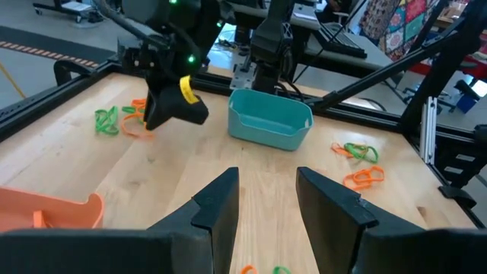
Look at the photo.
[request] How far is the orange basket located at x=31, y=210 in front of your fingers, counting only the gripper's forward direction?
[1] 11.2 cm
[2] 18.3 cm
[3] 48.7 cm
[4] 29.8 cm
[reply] 1
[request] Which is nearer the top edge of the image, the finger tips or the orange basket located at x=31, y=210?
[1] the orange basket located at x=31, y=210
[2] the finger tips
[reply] 2
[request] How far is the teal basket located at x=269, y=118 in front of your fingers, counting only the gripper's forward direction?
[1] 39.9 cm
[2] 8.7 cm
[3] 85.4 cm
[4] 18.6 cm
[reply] 1
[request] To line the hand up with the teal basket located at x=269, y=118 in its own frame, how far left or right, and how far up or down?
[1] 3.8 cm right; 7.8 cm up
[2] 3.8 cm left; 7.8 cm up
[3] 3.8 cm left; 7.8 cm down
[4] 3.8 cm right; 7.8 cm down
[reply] 4
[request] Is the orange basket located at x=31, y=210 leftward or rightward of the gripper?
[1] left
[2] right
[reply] 1
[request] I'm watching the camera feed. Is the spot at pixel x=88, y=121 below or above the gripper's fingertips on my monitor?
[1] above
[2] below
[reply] 1
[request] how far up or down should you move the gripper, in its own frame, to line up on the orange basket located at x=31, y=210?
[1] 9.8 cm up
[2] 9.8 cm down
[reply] 2
